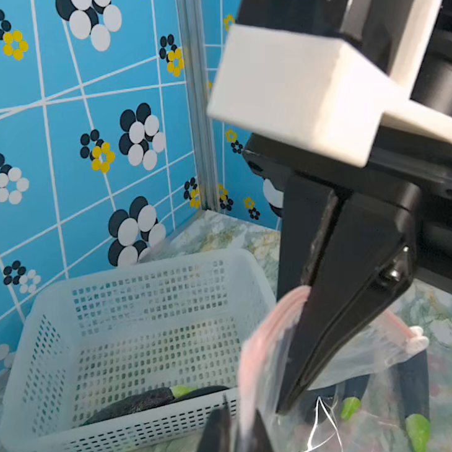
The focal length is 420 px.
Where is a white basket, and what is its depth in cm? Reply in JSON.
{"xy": [125, 331], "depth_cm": 70.4}
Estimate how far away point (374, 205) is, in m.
0.145
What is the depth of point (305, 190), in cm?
15.9
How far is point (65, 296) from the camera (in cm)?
66.3
